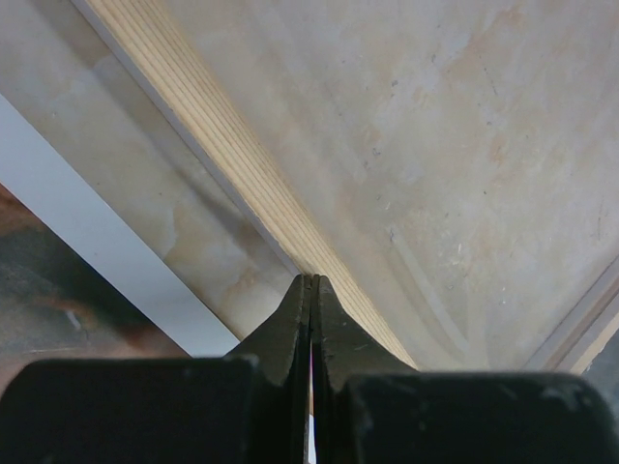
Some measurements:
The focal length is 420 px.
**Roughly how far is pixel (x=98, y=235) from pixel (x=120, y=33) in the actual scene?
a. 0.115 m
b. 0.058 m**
b

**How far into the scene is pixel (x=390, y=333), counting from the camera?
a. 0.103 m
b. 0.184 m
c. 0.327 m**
b

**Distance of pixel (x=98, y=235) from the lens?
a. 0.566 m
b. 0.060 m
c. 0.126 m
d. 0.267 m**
c

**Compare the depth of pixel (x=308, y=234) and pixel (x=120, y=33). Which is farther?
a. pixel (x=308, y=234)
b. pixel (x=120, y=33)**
a

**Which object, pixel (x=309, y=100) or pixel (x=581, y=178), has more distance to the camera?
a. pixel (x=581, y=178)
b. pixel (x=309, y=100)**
a

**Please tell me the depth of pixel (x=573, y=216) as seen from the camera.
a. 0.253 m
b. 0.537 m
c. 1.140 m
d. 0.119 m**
a

